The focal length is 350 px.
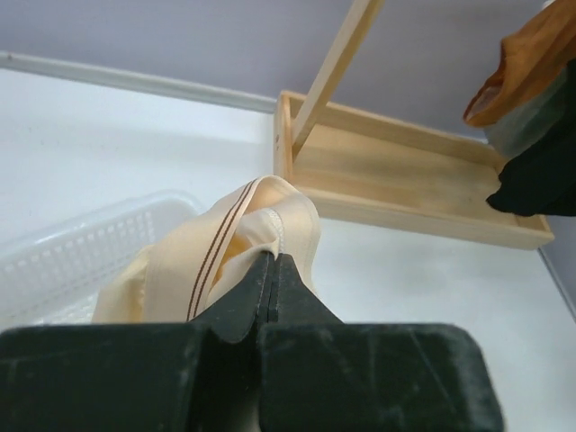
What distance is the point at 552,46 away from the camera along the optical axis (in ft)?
1.41

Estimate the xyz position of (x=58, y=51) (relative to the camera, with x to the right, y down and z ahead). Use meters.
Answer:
(-0.373, -0.273, 0.561)

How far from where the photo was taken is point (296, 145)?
0.58m

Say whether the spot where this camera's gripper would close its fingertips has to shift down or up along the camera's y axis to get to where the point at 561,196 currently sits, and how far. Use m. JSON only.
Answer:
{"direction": "up", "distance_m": 0.047}

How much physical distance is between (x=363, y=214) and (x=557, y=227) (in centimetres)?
50.5

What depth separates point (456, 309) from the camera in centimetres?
58.2

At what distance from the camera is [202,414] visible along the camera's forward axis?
41mm

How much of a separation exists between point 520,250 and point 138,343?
84.2 centimetres

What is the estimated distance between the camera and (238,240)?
0.17 meters

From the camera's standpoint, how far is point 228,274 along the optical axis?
15.5 centimetres

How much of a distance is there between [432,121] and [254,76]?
431 millimetres

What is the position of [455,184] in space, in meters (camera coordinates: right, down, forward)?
(0.353, -0.077, 0.748)

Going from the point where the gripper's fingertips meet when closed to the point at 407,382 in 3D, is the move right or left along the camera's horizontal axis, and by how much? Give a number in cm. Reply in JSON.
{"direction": "right", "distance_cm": 1.6}

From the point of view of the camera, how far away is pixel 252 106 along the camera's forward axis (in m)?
0.67

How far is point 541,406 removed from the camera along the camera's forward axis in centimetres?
53.8

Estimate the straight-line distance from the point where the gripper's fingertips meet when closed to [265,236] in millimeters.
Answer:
14

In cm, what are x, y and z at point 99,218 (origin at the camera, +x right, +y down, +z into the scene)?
(-19.3, -0.3, 35.3)

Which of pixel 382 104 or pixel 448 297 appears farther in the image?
pixel 382 104

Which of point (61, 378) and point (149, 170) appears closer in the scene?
point (61, 378)

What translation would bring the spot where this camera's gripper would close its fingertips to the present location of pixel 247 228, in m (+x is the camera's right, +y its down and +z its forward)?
(-0.015, -0.013, 0.016)

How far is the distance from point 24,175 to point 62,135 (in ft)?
0.27

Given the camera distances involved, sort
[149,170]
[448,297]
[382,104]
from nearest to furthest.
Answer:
[149,170] < [448,297] < [382,104]

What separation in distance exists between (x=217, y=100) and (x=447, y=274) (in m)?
0.52

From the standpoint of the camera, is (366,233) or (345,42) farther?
(366,233)

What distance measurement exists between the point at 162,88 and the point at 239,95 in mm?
137

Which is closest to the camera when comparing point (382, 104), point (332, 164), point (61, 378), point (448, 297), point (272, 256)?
point (61, 378)

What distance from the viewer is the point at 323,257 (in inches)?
21.46
